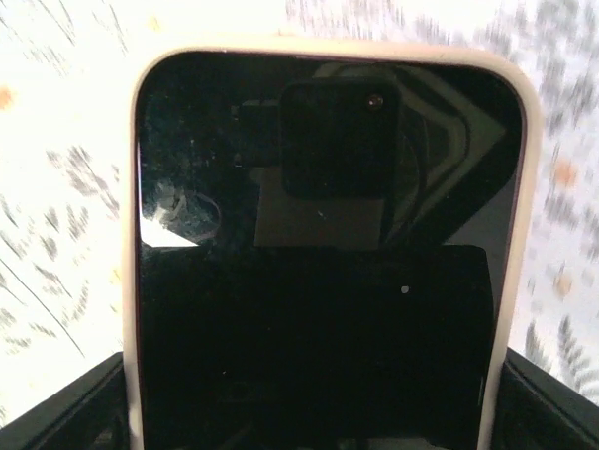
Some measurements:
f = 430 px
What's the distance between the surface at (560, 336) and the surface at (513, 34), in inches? Estimated: 7.5 inches.
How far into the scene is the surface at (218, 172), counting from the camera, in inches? It's about 2.9 inches away.
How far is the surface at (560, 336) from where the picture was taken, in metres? 0.230 metres.
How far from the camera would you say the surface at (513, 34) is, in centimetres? Its depth is about 27.2 centimetres.
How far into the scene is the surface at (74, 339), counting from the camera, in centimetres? The camera is 22.8 centimetres from the surface at (74, 339).
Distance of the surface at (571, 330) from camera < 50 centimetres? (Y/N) Y.
